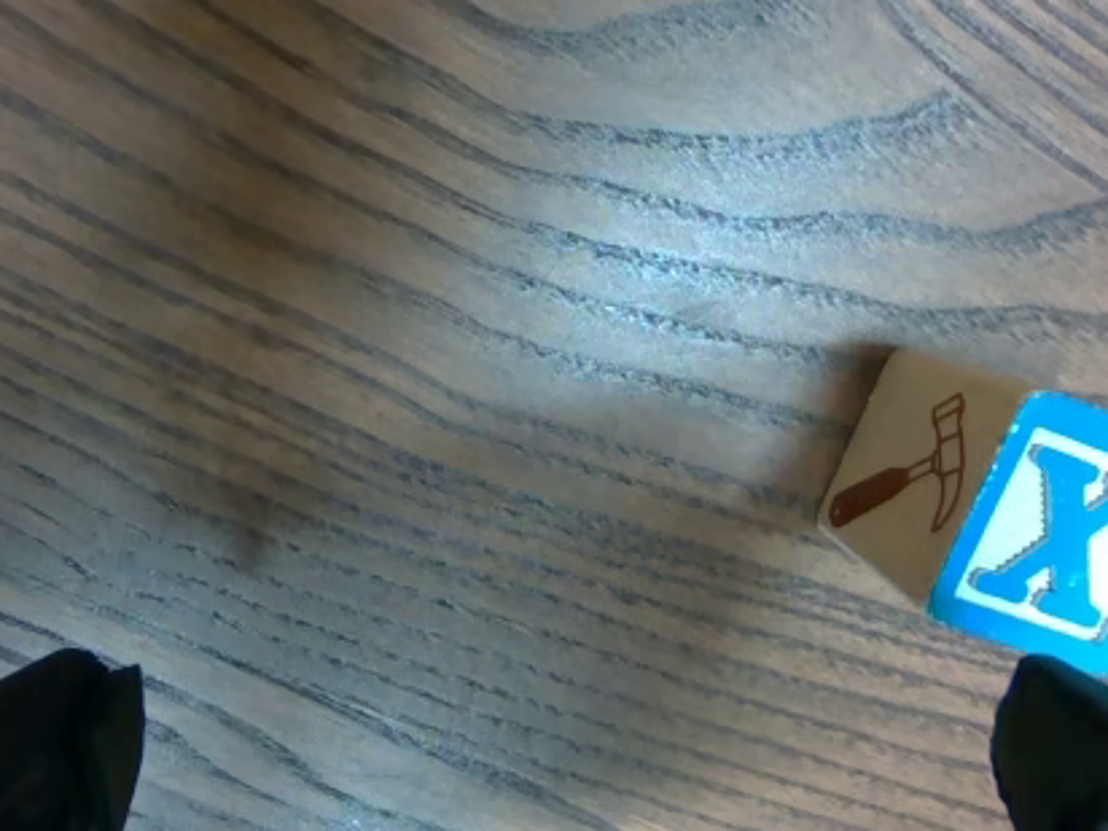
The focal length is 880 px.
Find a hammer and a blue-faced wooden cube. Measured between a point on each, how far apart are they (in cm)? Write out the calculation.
Hammer: pixel (942, 463), depth ≈ 11.1 cm
Blue-faced wooden cube: pixel (1020, 501), depth ≈ 10.5 cm
Gap in the image plane ≈ 0.8 cm
Depth gap = 11.1 − 10.5 = 0.6 cm
Distance = √(gap in the image plane² + depth gap²) = √(0.8² + 0.6²) = 1.0 cm
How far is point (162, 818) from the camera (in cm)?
13.1
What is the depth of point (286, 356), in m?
0.120
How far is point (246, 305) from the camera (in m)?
0.118
